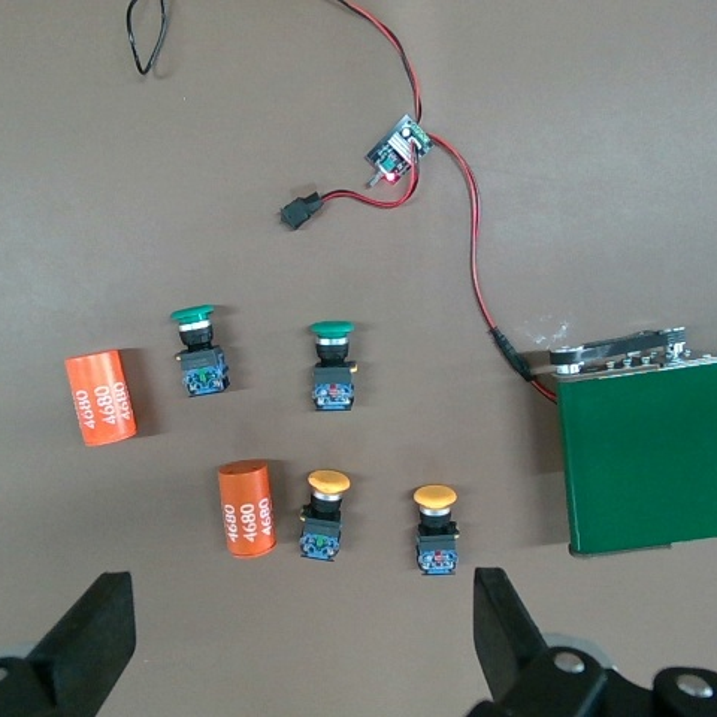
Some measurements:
Question: If the orange cylinder seen at 244,478 were packed so it is in the same image column as the yellow button seen at 430,496, would that mean pushing it right?
Answer: Yes.

Question: If the robot grabbed the yellow button seen at 430,496 when it meant to grab the orange cylinder seen at 244,478, did it err to the left or right?
Answer: Right.

